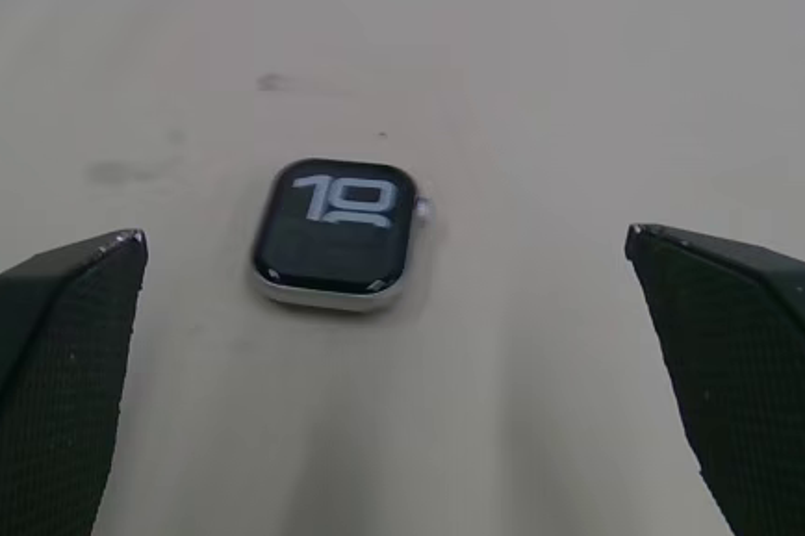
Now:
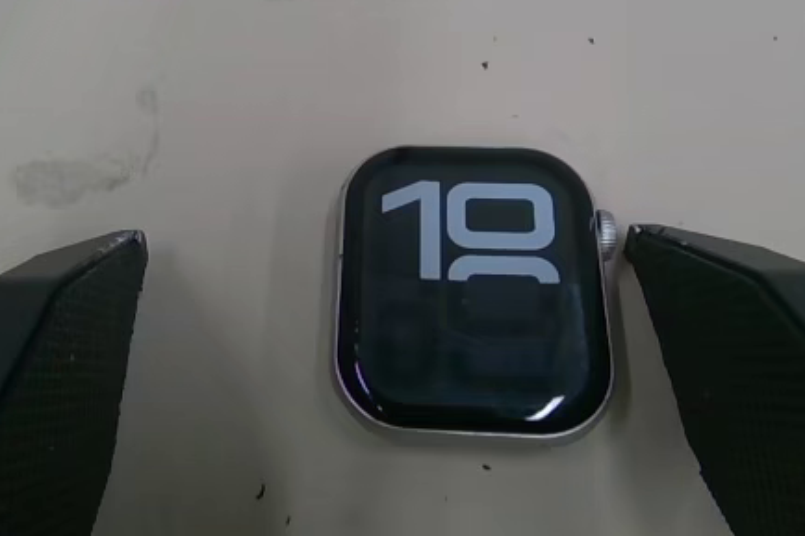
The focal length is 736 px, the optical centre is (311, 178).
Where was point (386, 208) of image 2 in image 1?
[295, 185]
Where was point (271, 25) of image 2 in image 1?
[257, 99]
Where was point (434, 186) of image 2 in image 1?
[327, 178]
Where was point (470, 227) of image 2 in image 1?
[342, 198]
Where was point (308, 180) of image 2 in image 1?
[258, 173]
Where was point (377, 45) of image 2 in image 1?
[316, 114]
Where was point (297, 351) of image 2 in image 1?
[231, 250]
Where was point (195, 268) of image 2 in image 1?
[183, 209]
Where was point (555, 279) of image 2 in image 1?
[385, 225]
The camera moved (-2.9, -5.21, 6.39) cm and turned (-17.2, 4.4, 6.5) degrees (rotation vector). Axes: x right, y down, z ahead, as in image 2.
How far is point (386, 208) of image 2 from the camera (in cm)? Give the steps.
Match in image 1: (295, 185)
Lens distortion: small
Corrected for the turn = (295, 185) rotated by (17.2, -4.4, -6.5) degrees = (224, -37)
Shift in y = -37 - 208 = -245 px
Pixels from centre = -37 - 178 = -215 px
Depth = (focal length * move down - pixels from centre * move ahead) / shift = (736 * (-5.21) - (-215) * 6.39) / (-245) = (-3834.56 - (-1373.85)) / (-245) = -2460.71 / (-245) = 10.0 cm
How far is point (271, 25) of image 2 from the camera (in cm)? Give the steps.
Match in image 1: (257, 99)
Lens distortion: small
Corrected for the turn = (257, 99) rotated by (17.2, -4.4, -6.5) degrees = (170, -130)
Shift in y = -130 - 25 = -155 px
Pixels from centre = -130 - 178 = -308 px
Depth = (focal length * move down - pixels from centre * move ahead) / shift = (736 * (-5.21) - (-308) * 6.39) / (-155) = (-3834.56 - (-1968.12)) / (-155) = -1866.44 / (-155) = 12.0 cm
